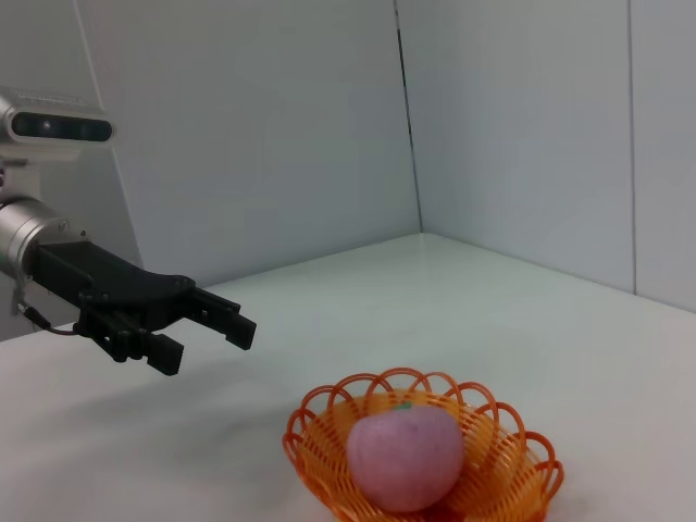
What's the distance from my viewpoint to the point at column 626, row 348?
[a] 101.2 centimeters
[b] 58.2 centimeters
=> b
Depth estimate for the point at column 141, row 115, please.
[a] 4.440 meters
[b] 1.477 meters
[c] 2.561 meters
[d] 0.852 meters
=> d
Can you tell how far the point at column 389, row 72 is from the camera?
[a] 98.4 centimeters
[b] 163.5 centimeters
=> a
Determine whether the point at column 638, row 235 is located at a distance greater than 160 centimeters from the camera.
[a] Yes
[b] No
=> b
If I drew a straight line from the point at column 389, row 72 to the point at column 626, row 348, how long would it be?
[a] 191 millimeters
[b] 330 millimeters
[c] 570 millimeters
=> c
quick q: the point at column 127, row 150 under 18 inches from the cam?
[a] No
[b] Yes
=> a
